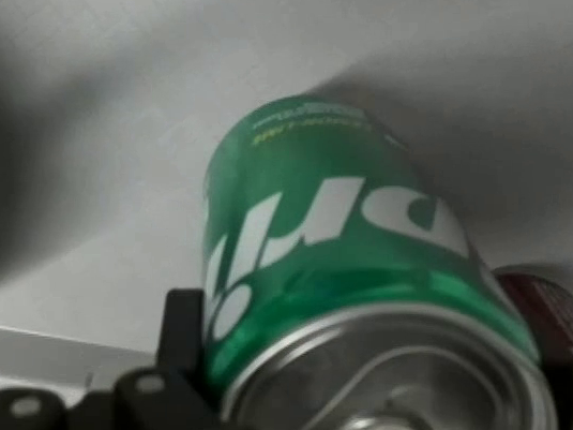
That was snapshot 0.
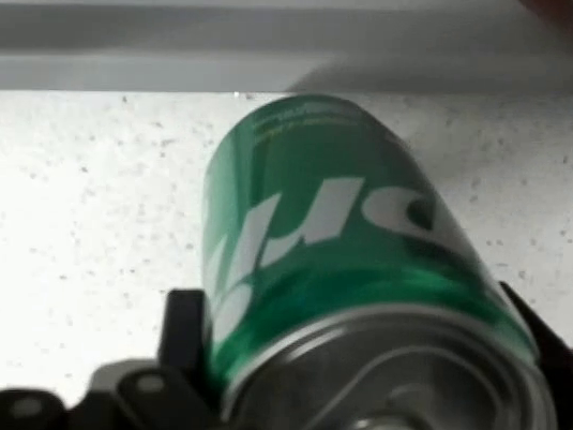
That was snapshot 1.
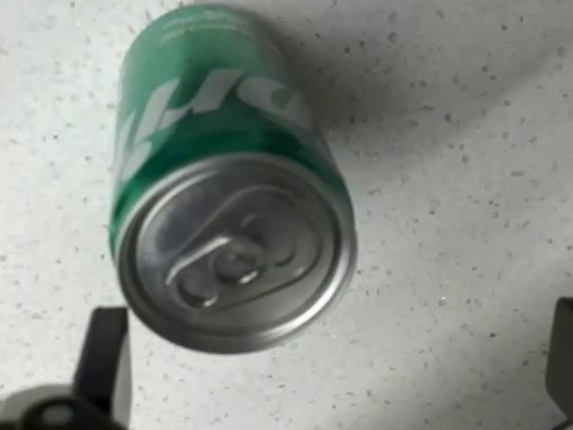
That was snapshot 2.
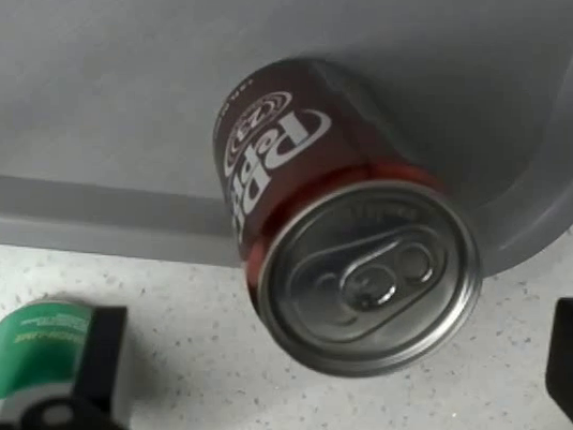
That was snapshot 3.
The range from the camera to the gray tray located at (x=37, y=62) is 254 millimetres.
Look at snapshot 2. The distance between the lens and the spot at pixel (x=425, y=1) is 260 millimetres.
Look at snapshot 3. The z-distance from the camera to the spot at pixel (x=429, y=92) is 284 millimetres.
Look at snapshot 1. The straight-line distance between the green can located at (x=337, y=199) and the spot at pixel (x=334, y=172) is 12 millimetres.
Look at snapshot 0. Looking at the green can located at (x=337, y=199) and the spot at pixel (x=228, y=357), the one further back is the green can located at (x=337, y=199).
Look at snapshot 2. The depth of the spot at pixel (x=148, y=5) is 245 millimetres.
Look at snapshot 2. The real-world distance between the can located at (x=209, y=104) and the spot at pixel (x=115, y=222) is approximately 34 millimetres.
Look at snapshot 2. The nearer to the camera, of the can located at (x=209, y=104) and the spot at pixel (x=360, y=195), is the can located at (x=209, y=104).
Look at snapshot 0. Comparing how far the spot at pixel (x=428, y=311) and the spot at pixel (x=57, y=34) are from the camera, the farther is the spot at pixel (x=57, y=34).
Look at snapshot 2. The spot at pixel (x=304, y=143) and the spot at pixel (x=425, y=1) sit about 110 millimetres from each other.
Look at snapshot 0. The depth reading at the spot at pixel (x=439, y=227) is 153 millimetres.
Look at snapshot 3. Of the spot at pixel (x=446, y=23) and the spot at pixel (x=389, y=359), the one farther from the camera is the spot at pixel (x=446, y=23).
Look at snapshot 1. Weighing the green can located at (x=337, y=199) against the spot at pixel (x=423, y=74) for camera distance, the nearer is the green can located at (x=337, y=199).
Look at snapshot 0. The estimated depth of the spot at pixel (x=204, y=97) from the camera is 230 millimetres.
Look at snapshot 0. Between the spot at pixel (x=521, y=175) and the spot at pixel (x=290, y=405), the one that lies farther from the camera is the spot at pixel (x=521, y=175).
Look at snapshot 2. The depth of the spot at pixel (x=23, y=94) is 251 millimetres.
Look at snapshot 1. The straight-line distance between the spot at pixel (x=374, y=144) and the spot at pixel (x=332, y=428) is 72 millimetres.
